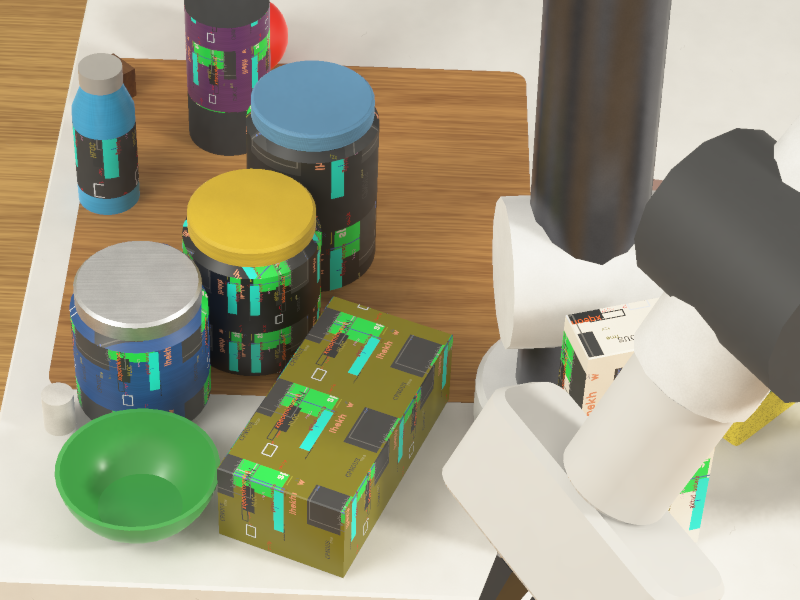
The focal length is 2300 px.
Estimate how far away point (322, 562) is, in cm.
138.5
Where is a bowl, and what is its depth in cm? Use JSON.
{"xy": [137, 474], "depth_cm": 143.8}
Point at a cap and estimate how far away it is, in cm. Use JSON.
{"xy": [58, 409], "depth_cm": 144.9}
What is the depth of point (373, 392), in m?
1.418
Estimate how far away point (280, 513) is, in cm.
137.1
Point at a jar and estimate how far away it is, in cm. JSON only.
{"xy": [255, 267], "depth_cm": 144.2}
